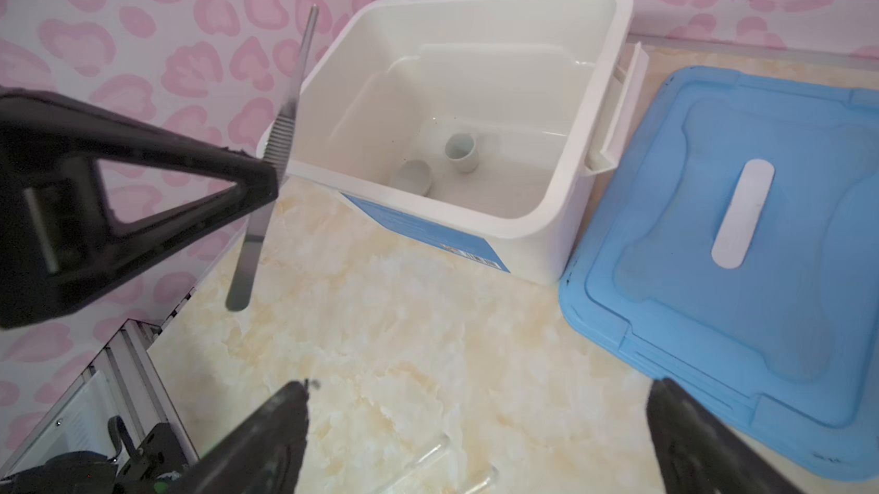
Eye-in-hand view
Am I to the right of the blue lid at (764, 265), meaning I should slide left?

no

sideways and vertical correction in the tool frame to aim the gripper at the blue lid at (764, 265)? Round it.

The alignment correction needed for the blue lid at (764, 265) in the gripper frame is 25 cm right and 9 cm down.

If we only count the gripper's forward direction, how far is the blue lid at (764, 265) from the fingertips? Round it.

The approach-axis offset between the TCP and the blue lid at (764, 265) is 18 cm.

